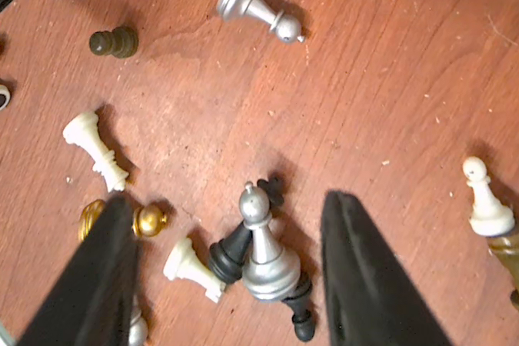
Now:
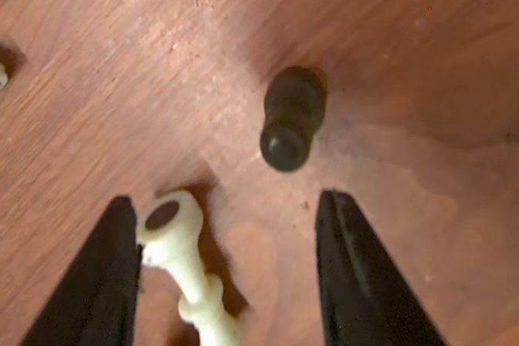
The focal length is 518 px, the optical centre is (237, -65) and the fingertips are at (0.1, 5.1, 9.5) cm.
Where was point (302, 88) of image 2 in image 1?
[121, 31]
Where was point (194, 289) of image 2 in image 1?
[98, 153]
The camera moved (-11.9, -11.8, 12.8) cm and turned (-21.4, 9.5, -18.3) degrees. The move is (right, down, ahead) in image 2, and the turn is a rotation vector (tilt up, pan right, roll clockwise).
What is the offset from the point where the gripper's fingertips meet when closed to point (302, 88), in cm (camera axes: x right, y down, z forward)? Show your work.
In image 1: (121, 31)
Lens distortion: small
With the camera's turn undone = (121, 31) rotated by (21.4, -9.5, 18.3) degrees = (30, -221)
Shift in y = -221 - 88 = -309 px
Pixels from centre = -221 - (-65) = -156 px
Depth = (focal length · move down - pixels from centre · move ahead) / shift = (518 · (-11.8) - (-156) · 12.8) / (-309) = (-6112.4 - (-1996.8)) / (-309) = -4115.6 / (-309) = 13.3 cm
Right of the camera ≈ 1.7 cm
Down from the camera ≈ 3.7 cm
Offset = (right, down, depth) - fingertips = (1.7, 3.7, 13.3) - (0.1, 5.1, 9.5) = (1.6, -1.4, 3.8) cm
Is that point where the fingertips would close? no
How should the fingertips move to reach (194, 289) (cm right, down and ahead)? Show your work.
In image 1: (98, 153)
Lens distortion: small
With the camera's turn undone = (98, 153) rotated by (21.4, -9.5, 18.3) degrees = (-18, -109)
Shift in y = -109 - 289 = -398 px
Pixels from centre = -109 - (-65) = -44 px
Depth = (focal length · move down - pixels from centre · move ahead) / shift = (518 · (-11.8) - (-44) · 12.8) / (-398) = (-6112.4 - (-563.2)) / (-398) = -5549.2 / (-398) = 13.9 cm
Right of the camera ≈ -1.1 cm
Down from the camera ≈ 8.9 cm
Offset = (right, down, depth) - fingertips = (-1.1, 8.9, 13.9) - (0.1, 5.1, 9.5) = (-1.2, 3.8, 4.4) cm
Is that point where the fingertips would close? no
